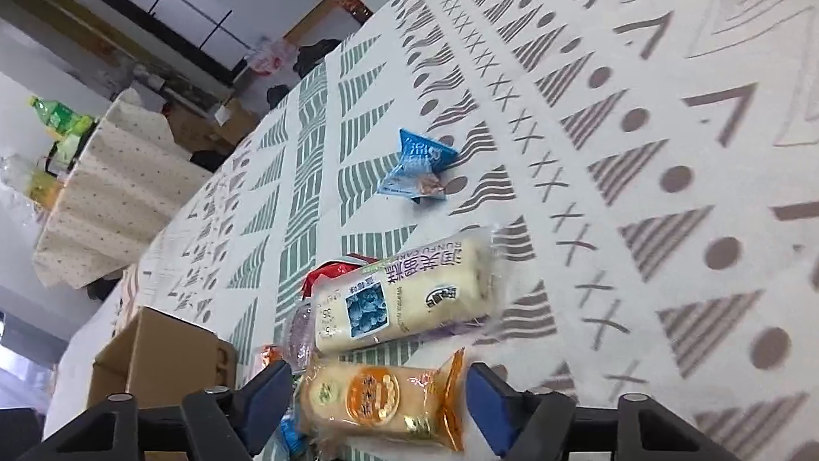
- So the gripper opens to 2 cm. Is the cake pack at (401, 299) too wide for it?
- Yes
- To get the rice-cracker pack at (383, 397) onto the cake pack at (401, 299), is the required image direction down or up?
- Up
